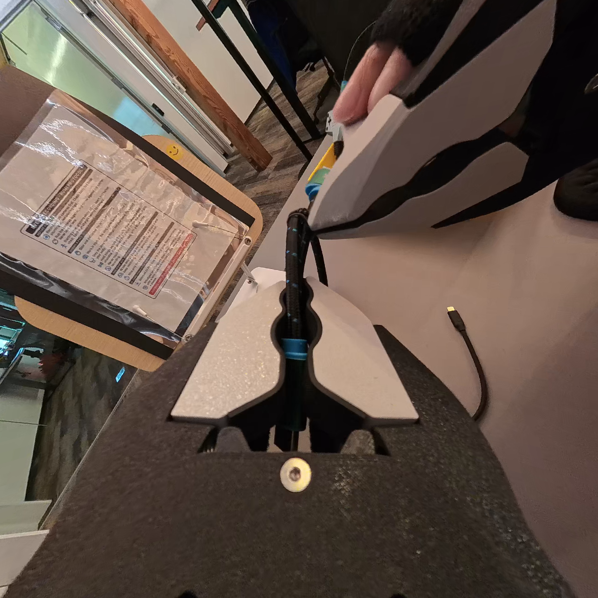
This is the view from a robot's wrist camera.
Tell me how far into the scene the spot at pixel (404,137) sits, measured from the camera.
roughly 9cm
Of the grey table at (485,291) and the spot at pixel (353,196), which has the smaller depth?
the spot at pixel (353,196)
Taking depth into account, what's the distance between the laminated sheet at (97,233) and the small plug at (457,321)?
roughly 50cm
Is it the case that the small plug at (457,321) is closer to the camera than the laminated sheet at (97,233)? Answer yes or no.
yes
What's the camera depth reading for the spot at pixel (243,387)?
roughly 7cm
Depth of the spot at pixel (258,118) from the viewer?
roughly 446cm
